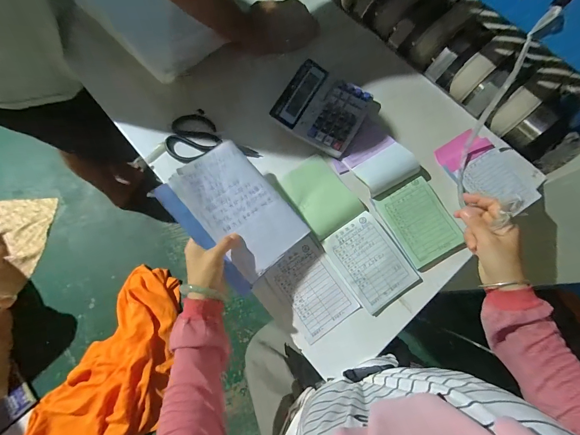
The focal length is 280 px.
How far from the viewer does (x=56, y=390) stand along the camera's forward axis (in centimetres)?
114.2

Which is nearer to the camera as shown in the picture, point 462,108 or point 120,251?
point 462,108

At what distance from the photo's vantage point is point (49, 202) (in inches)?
54.50

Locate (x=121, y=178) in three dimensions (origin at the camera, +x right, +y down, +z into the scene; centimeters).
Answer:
(-73.6, -17.2, 123.7)

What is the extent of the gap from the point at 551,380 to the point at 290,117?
54.0 cm

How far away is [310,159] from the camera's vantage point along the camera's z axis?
1.793ft

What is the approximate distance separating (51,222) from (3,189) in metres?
0.371

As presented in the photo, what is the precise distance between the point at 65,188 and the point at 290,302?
57.43 inches

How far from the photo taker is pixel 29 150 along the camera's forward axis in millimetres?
1499

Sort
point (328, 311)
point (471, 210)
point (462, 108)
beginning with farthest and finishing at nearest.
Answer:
point (462, 108)
point (328, 311)
point (471, 210)

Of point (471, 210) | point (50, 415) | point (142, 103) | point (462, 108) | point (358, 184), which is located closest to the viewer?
point (471, 210)

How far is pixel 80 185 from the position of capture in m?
1.394

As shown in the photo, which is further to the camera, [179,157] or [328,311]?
[179,157]

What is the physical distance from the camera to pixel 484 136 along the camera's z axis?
0.553m

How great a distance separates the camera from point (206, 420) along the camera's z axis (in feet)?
1.099

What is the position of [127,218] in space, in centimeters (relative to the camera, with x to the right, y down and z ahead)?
(-79.5, 0.4, 138.6)

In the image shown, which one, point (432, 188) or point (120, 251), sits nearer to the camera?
point (432, 188)

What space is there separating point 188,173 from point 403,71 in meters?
0.490

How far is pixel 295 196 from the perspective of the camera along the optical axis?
0.522 meters

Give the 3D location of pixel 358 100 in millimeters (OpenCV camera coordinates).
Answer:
(136, -234, 565)

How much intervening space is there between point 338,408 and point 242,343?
104.4 centimetres

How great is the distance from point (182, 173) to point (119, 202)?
3.658 ft

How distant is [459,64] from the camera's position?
23.04 inches
